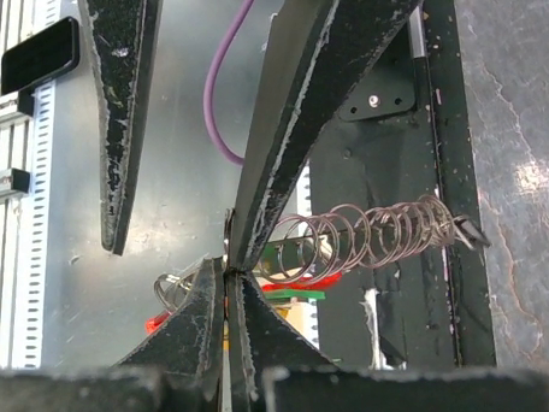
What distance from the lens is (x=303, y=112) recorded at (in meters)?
0.103

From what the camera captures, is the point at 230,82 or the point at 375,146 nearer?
the point at 375,146

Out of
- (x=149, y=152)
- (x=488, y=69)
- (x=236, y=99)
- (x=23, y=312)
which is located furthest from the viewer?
(x=23, y=312)

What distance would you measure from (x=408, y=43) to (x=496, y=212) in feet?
0.558

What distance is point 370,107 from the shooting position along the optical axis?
1.580 feet

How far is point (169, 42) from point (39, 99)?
21.6cm

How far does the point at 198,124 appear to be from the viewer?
566mm

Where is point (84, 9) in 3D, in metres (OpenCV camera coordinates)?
(-0.033, -0.034, 0.087)

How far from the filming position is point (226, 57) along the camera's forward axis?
56.7 cm

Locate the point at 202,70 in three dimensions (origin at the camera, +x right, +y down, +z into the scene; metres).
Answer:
(-0.081, -0.151, 0.577)

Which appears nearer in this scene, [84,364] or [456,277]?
[456,277]

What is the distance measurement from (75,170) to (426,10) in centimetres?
43.6

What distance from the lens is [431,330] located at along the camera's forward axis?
432mm

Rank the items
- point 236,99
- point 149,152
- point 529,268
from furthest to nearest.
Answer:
1. point 149,152
2. point 236,99
3. point 529,268

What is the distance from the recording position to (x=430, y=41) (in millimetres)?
488

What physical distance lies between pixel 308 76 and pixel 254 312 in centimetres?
4.7

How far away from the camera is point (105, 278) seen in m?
0.581

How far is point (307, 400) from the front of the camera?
0.109ft

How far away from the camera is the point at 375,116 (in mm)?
478

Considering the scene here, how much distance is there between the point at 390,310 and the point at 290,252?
104 millimetres

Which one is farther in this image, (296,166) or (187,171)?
(187,171)

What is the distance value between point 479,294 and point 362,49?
1.238 ft

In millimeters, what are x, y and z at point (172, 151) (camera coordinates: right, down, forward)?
(-115, -61, 575)
